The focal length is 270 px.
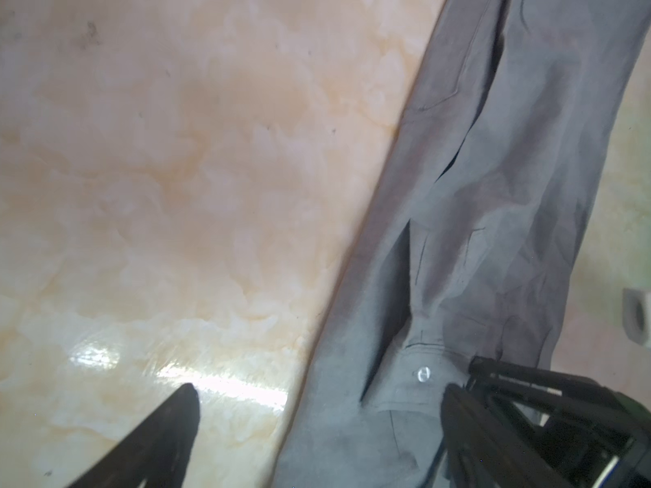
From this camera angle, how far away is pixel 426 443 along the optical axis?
236 millimetres

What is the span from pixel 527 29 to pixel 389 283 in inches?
9.75

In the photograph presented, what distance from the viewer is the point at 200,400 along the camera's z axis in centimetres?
16.6

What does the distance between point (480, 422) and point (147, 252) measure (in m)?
0.166

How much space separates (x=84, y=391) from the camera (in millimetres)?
142

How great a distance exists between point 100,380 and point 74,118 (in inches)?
5.12

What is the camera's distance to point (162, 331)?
156mm

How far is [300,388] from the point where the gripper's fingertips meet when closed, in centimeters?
11.1

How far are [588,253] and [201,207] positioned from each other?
42.4 cm

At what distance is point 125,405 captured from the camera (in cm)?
15.0

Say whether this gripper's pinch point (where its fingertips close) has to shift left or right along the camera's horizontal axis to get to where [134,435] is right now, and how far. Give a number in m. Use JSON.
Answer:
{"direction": "left", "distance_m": 0.045}

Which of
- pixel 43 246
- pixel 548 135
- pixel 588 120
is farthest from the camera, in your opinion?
pixel 588 120

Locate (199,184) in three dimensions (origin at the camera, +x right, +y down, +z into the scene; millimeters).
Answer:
(-75, -33, 161)

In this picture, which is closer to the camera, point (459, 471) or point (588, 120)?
point (459, 471)

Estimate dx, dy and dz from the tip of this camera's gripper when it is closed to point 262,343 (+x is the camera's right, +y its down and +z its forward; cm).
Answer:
(-3.8, 1.1, 8.6)

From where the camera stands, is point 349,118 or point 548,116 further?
point 548,116

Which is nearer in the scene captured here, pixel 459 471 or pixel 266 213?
pixel 459 471

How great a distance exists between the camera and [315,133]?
18.8cm

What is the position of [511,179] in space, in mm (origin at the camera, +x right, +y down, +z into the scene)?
(153, -49, 230)

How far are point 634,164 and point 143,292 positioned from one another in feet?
1.840

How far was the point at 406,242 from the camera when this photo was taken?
0.702 feet

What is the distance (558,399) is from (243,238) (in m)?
0.215

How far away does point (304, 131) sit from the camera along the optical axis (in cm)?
18.5

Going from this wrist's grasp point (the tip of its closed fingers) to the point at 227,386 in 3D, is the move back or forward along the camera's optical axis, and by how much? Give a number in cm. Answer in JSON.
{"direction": "forward", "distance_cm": 7.8}

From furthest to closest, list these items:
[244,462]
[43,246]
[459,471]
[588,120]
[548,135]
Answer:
[588,120]
[548,135]
[244,462]
[43,246]
[459,471]

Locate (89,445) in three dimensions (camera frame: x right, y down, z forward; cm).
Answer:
(-12.8, 10.2, 14.4)

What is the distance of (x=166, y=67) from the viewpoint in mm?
151
